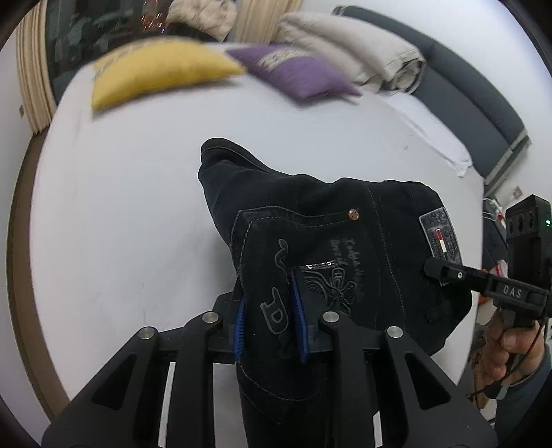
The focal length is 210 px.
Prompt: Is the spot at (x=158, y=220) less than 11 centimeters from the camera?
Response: no

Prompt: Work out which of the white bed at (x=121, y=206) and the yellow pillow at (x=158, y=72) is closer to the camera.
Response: The white bed is nearer.

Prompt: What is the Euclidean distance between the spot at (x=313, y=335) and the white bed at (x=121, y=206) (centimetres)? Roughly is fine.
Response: About 29 centimeters.

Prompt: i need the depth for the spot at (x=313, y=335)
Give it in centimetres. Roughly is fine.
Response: Roughly 7 centimeters from the viewpoint.

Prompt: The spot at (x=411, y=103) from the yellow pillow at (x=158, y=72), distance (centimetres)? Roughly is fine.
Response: The distance is about 149 centimeters.

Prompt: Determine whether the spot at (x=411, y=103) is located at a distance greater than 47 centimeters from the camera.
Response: yes

